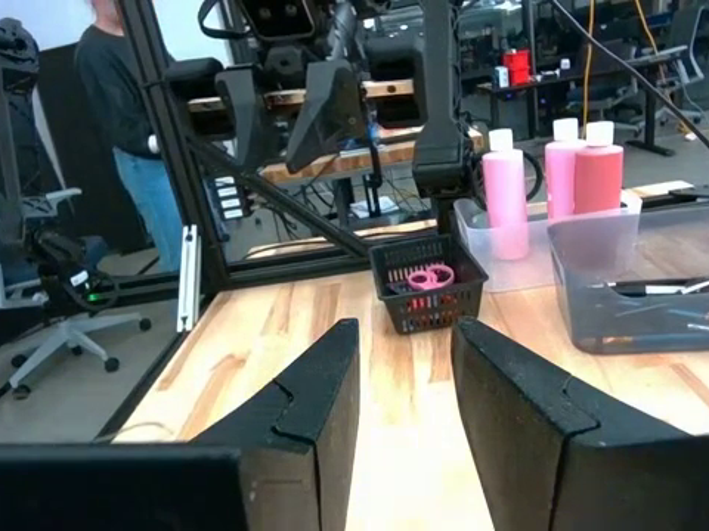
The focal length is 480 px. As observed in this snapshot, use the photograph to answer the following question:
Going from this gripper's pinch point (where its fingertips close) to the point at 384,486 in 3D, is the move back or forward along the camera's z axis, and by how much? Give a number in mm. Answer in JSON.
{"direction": "forward", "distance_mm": 224}

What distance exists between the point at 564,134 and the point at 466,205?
0.151m

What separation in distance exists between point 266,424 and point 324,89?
279mm

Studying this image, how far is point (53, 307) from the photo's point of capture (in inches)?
30.01

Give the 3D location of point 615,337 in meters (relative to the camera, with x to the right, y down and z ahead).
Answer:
(0.225, 0.062, 0.409)

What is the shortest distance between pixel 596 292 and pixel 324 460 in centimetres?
39.3

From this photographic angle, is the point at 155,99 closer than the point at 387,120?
No

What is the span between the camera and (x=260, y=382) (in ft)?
1.566

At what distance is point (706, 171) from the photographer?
3.185 m

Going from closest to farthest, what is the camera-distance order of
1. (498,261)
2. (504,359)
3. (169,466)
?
(169,466) < (504,359) < (498,261)

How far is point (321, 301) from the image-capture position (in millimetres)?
626

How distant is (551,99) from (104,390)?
373.5cm

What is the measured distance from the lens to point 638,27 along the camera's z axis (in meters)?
4.219

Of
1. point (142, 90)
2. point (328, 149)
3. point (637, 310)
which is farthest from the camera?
point (142, 90)

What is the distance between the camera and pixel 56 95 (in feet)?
11.194

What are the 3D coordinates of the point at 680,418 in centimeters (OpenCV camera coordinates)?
(23.2, 10.9, 33.5)

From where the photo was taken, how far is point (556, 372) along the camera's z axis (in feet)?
0.258

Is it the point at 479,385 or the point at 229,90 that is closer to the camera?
the point at 479,385

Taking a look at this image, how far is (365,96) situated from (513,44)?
13.124 ft

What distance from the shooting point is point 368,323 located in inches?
21.52

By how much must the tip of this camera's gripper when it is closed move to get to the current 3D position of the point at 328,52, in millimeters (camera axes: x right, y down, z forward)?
(-31, -165, 223)

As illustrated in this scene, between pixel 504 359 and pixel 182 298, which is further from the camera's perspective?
pixel 182 298

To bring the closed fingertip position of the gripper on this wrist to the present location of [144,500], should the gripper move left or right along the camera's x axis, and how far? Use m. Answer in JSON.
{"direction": "left", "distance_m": 0.030}

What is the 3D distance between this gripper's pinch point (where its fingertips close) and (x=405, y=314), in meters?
0.387

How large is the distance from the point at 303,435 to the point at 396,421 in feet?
1.142

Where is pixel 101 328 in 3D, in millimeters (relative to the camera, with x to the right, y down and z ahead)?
(-1443, 359, 2791)

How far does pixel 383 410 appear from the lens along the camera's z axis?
0.405m
